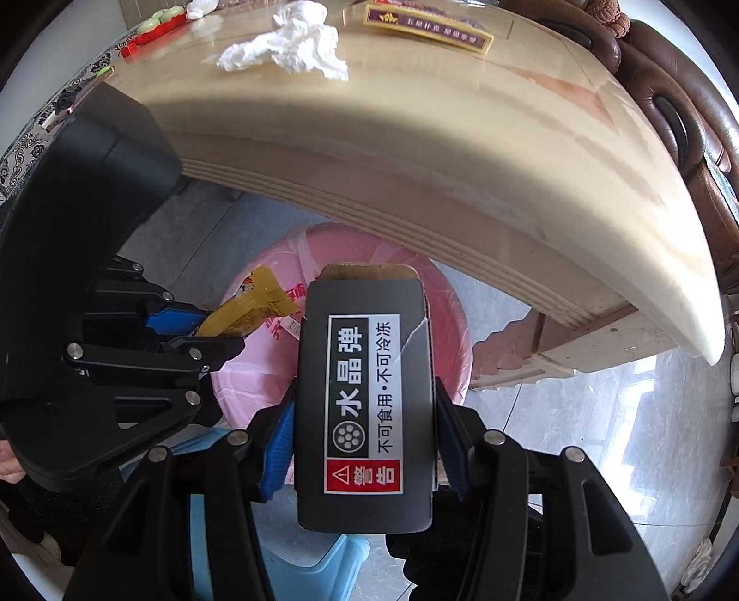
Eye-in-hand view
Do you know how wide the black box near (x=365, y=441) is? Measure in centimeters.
4.9 centimetres.
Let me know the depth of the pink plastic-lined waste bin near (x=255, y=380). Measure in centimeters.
31.4 centimetres.
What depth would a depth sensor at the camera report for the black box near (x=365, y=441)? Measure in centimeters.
9.2 centimetres.
